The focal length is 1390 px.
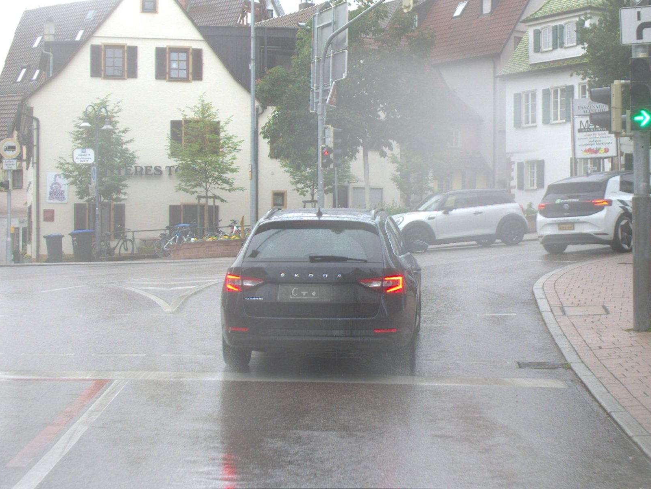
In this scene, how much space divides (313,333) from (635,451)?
3145 millimetres

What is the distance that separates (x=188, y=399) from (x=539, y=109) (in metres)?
57.7

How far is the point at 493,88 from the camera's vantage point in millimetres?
76863

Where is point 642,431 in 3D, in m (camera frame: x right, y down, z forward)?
(2.27, 1.33, 10.02)

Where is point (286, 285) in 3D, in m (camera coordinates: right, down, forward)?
(-0.33, 0.34, 11.67)

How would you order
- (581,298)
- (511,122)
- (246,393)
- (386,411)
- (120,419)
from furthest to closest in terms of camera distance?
(511,122), (581,298), (246,393), (386,411), (120,419)

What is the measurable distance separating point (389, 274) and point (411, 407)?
124 centimetres

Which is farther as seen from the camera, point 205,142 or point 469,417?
point 205,142

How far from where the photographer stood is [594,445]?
9584mm

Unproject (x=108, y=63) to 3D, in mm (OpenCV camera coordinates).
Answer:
(-8433, -6966, 54099)

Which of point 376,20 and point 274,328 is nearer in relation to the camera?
point 274,328

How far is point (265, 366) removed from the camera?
1188 centimetres

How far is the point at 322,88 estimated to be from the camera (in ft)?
134

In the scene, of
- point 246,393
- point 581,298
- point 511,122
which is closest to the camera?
point 246,393

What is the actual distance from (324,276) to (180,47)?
4409 cm

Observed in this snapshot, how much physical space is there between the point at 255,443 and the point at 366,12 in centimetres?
3039

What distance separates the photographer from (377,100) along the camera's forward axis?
41252 mm

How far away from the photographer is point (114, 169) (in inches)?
1992

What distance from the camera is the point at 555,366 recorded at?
45.1 ft

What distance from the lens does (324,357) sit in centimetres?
1180

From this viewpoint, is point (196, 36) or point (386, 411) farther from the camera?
point (196, 36)

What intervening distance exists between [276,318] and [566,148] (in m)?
55.1

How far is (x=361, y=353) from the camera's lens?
1167cm
